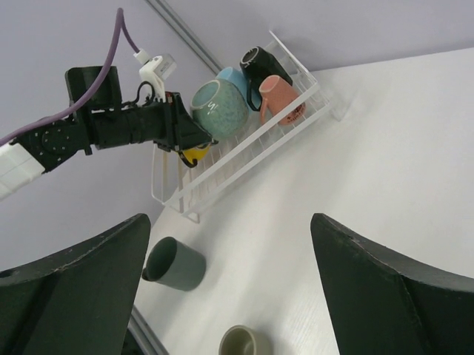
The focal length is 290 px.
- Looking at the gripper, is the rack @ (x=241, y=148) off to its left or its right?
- right
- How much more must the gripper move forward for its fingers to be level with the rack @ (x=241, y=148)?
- 0.331 m
